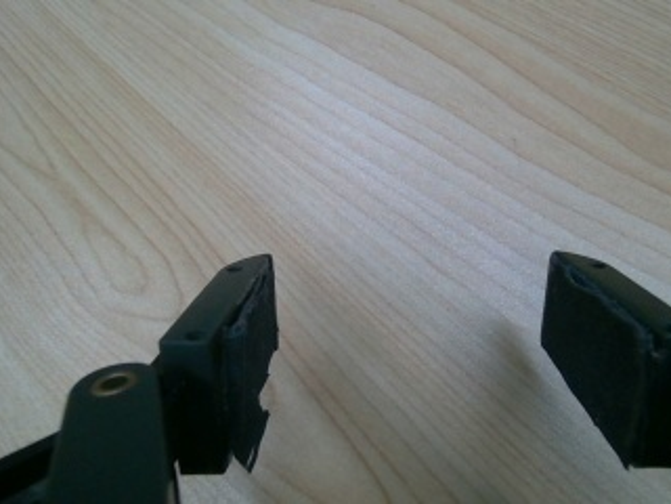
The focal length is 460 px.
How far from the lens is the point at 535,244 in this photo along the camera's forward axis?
0.122 metres

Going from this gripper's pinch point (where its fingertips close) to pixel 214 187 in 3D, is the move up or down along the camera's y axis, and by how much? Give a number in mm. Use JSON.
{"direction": "up", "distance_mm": 26}

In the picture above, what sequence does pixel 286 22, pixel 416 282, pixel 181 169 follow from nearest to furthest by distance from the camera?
1. pixel 416 282
2. pixel 181 169
3. pixel 286 22

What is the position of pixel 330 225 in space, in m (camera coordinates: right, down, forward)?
(-0.001, -0.008, 0.132)

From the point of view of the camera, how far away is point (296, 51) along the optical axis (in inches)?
6.29

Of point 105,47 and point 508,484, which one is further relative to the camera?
point 105,47

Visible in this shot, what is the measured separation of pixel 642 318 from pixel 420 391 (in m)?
0.058

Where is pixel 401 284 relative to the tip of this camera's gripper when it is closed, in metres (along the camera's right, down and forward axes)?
(0.000, 0.002, 0.011)

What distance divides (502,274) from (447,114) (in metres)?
0.055

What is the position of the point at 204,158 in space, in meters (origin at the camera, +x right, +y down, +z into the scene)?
(-0.040, -0.029, 0.146)

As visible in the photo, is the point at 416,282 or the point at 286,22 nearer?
the point at 416,282

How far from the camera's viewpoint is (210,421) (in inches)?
2.66

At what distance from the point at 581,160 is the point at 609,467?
84mm

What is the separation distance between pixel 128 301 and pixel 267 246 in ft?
0.130

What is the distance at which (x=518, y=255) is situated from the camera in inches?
4.78

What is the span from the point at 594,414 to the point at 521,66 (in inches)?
4.58

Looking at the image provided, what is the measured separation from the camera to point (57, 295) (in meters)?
0.131

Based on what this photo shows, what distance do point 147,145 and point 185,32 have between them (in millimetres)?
50

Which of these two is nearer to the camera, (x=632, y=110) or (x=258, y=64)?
(x=632, y=110)

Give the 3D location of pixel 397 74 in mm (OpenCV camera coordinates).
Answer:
(21, -59, 151)

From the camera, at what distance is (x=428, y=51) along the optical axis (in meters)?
0.153

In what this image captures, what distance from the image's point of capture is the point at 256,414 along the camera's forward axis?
3.19 inches

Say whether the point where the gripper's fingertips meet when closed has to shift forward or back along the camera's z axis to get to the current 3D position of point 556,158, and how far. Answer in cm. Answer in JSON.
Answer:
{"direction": "forward", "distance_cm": 2.0}

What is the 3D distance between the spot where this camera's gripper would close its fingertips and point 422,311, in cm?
1.3

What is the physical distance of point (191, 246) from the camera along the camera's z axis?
0.133 metres

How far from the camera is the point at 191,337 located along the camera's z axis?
2.67 inches

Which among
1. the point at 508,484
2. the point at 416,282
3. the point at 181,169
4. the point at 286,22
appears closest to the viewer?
the point at 508,484
